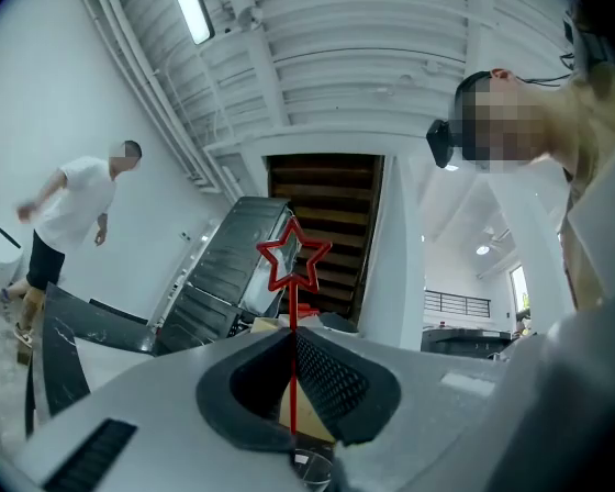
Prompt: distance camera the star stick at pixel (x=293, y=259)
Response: roughly 148 centimetres

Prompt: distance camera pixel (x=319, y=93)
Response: roughly 121 centimetres

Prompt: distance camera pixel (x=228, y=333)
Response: roughly 76 centimetres

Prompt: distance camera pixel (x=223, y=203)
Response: roughly 286 centimetres

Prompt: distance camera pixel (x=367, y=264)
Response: roughly 189 centimetres

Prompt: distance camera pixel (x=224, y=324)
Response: roughly 78 centimetres

